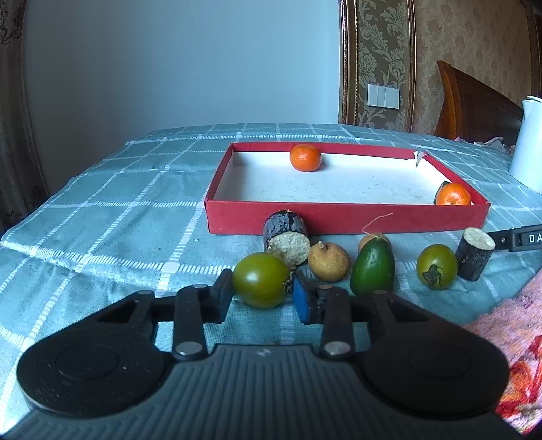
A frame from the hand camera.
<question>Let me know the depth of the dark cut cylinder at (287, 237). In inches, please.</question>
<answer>6.9in</answer>
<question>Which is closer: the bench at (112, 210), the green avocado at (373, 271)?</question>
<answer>the green avocado</answer>
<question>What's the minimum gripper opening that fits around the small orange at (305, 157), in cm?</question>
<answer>4.4cm</answer>
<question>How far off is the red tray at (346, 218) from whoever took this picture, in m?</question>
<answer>0.206m</answer>
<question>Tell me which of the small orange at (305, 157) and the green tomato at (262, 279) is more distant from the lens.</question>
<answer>the small orange</answer>
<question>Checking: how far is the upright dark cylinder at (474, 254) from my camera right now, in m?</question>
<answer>0.145m</answer>
